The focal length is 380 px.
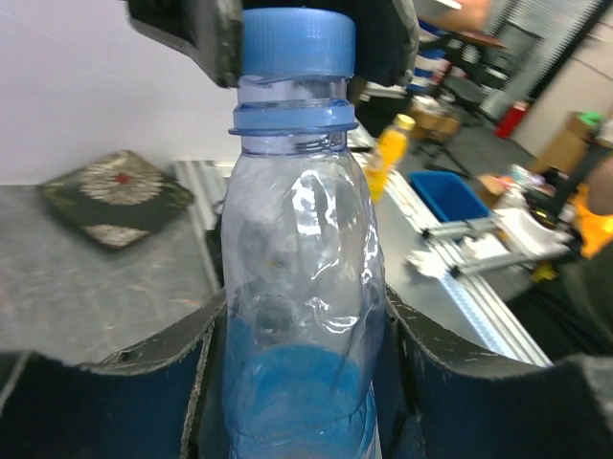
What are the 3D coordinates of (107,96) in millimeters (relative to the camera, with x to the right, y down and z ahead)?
(-354, -234, 643)

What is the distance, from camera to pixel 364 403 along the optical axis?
99 mm

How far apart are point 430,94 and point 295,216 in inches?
140.16

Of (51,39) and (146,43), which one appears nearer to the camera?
(51,39)

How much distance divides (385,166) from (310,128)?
30.15 inches

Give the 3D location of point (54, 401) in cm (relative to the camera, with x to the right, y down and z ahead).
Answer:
(-2.6, 1.8, 3.8)

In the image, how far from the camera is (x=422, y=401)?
0.067 metres

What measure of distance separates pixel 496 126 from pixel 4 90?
13.658 feet

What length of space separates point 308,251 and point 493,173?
340.0cm

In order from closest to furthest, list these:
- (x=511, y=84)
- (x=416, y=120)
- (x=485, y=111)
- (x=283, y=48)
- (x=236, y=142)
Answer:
(x=283, y=48), (x=236, y=142), (x=416, y=120), (x=511, y=84), (x=485, y=111)

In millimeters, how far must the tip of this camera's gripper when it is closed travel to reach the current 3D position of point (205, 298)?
486

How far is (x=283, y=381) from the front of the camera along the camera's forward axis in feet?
0.300

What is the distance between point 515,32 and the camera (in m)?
3.540

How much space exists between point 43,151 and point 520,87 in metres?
4.105

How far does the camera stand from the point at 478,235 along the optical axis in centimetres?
94.9

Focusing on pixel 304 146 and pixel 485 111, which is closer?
pixel 304 146

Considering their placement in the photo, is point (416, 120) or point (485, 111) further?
point (485, 111)

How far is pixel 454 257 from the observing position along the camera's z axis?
86.6 centimetres

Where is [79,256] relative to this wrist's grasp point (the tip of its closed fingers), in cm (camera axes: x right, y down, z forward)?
(-35.9, 2.2, 42.8)

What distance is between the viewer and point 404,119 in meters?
0.780

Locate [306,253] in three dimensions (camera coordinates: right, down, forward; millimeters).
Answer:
(-1, 6, 89)

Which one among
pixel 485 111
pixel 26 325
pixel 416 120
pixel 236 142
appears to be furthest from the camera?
pixel 485 111

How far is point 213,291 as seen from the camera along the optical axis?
0.611 m

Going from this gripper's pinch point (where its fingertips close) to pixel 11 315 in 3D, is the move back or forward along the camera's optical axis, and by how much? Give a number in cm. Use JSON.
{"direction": "forward", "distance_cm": 33.8}

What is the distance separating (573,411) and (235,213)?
75 millimetres

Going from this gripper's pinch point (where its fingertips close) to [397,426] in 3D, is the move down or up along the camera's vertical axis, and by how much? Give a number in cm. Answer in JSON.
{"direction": "down", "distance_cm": 2.7}

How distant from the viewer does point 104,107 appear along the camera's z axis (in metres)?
0.655
